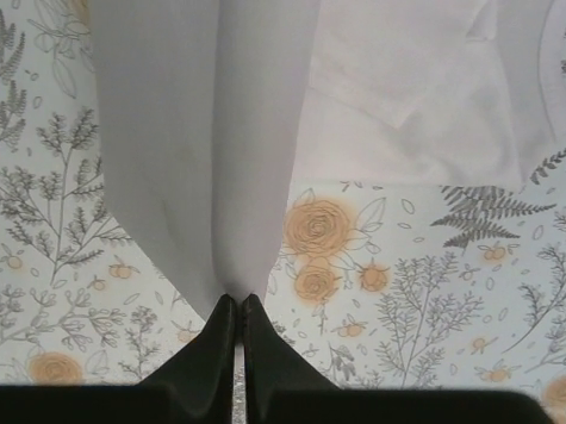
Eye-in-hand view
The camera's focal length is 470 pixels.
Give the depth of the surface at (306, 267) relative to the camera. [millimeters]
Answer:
309 millimeters
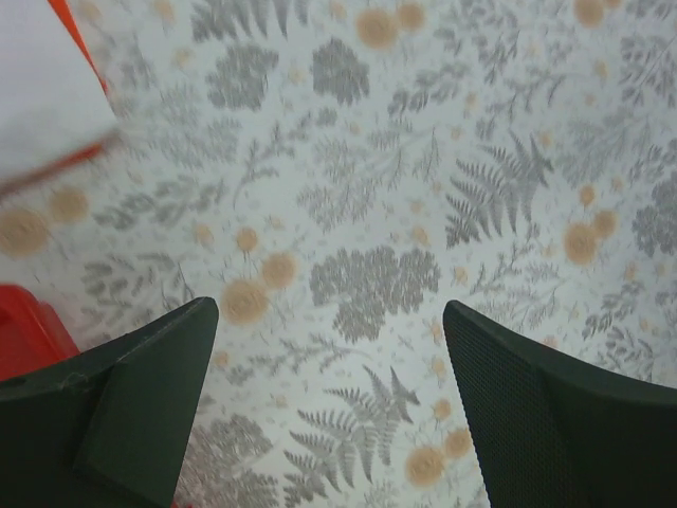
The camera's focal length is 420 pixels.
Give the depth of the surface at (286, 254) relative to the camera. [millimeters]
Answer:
372 millimeters
